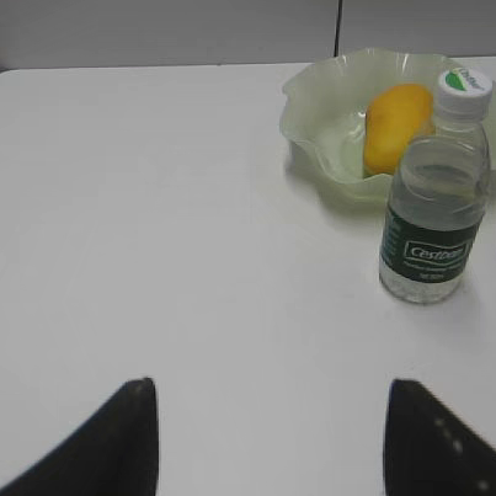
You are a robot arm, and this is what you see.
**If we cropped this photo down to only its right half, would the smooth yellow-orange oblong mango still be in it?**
Yes

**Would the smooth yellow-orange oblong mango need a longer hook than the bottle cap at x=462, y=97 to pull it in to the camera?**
Yes

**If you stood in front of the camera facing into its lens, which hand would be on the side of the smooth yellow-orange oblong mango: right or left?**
Left

